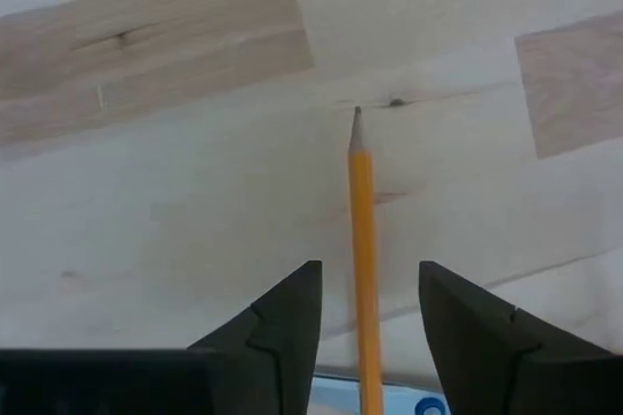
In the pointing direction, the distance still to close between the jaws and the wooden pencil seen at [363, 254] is 26 mm.
